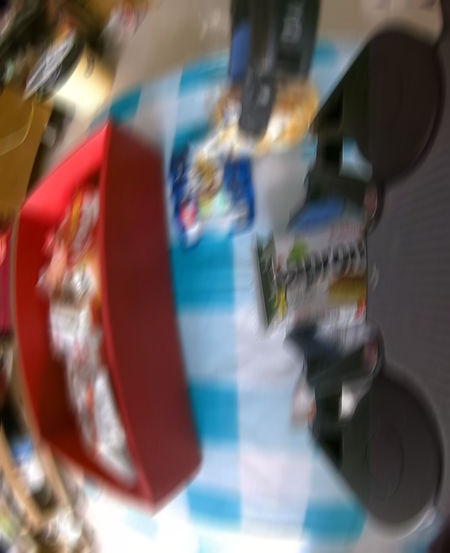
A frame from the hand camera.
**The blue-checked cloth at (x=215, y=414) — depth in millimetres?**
177 mm

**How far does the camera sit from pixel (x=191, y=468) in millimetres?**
160 mm

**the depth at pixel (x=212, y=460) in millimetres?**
174 mm

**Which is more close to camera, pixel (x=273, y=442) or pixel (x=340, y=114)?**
pixel (x=340, y=114)

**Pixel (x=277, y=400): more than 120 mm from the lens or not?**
yes

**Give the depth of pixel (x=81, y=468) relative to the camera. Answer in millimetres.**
150 mm

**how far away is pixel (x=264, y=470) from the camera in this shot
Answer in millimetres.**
159 mm

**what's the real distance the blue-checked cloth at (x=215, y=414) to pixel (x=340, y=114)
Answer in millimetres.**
200 mm

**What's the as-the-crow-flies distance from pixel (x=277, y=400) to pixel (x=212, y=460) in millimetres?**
82 mm

